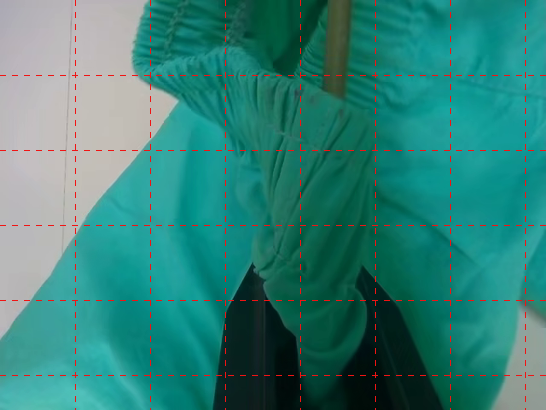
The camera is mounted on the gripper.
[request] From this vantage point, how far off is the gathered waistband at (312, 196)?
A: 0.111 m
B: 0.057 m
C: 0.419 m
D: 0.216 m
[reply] B
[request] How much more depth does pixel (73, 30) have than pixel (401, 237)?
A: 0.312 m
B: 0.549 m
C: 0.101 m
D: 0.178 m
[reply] D
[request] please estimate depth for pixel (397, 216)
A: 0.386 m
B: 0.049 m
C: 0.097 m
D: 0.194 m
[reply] C
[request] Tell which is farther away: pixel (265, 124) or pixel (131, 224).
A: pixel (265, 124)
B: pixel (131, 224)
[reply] B
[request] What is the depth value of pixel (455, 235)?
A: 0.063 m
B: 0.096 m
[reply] B
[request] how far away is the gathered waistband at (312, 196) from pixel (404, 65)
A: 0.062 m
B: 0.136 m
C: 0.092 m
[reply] A
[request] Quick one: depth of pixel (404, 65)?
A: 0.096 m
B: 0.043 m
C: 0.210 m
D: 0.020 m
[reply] A
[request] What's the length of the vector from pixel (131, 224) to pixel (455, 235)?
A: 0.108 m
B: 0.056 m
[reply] A
